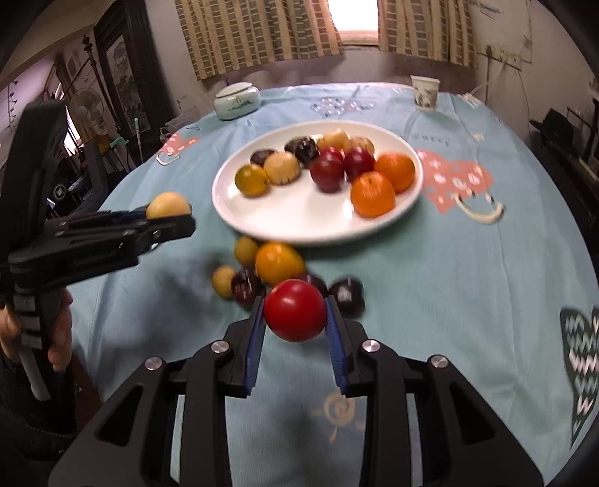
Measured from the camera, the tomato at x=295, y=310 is 10 cm away.
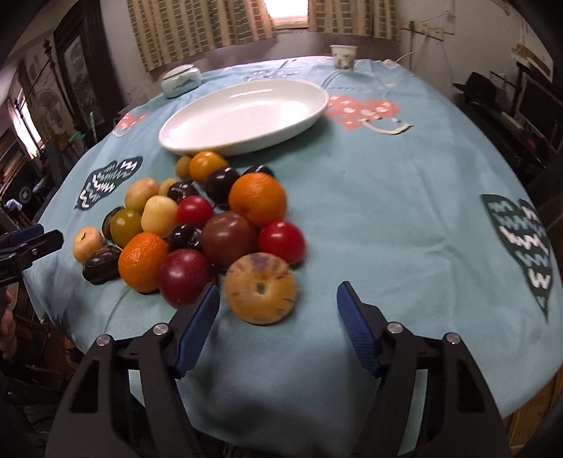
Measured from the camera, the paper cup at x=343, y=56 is 42 cm away.
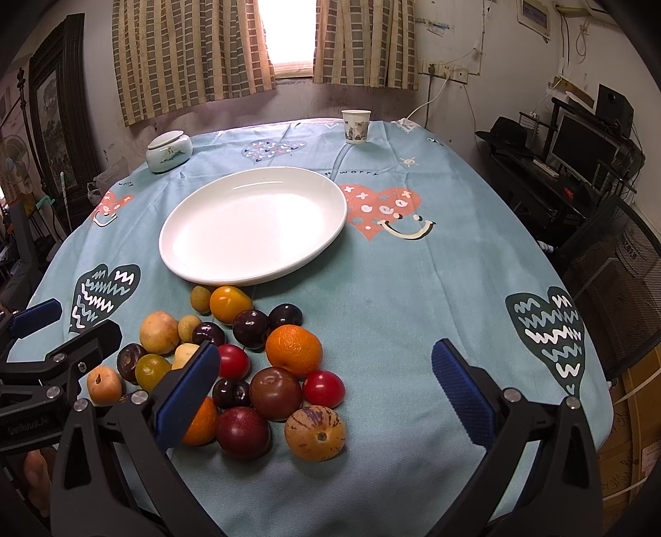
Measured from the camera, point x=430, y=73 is 89 cm away.
